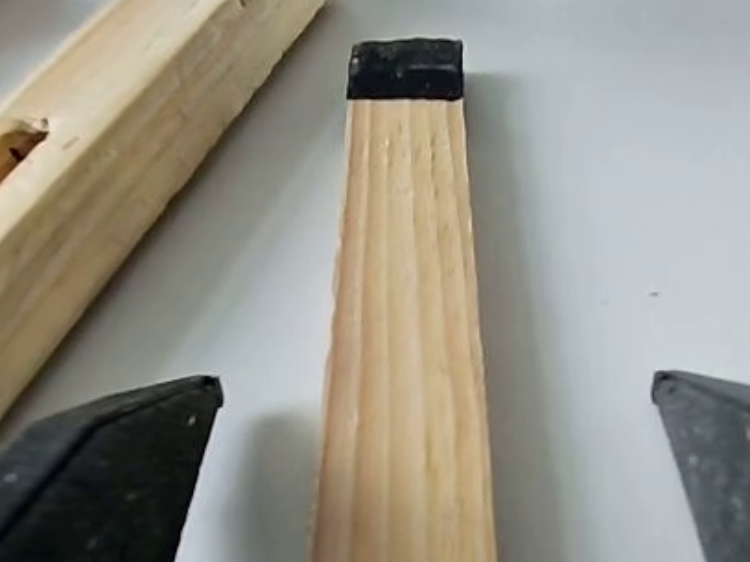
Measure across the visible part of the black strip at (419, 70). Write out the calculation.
Actual span: about 2.7 cm
Opposite edges: (349, 70), (461, 70)
Span in the image = 461 - 349 = 112 px
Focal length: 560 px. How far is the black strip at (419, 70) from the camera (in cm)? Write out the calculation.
Distance from the camera = focal length * actual span / span in the image = 560 * 2.7 / 112 = 13.5 cm
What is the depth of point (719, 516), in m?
0.078
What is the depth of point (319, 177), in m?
0.131
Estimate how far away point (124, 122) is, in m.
0.111
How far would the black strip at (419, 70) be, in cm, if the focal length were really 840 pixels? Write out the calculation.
Distance from the camera = focal length * actual span / span in the image = 840 * 2.7 / 112 = 20.2 cm
